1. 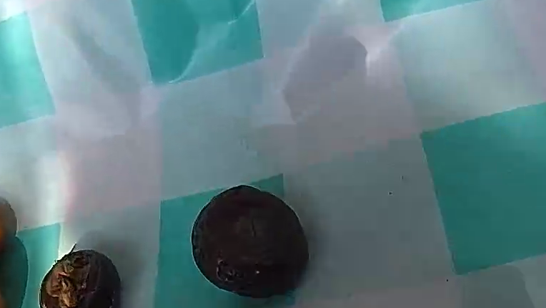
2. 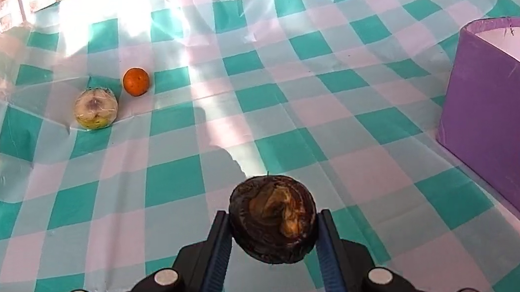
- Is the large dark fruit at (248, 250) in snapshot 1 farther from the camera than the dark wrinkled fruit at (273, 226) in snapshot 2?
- yes
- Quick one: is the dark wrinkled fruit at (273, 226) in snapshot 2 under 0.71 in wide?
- no
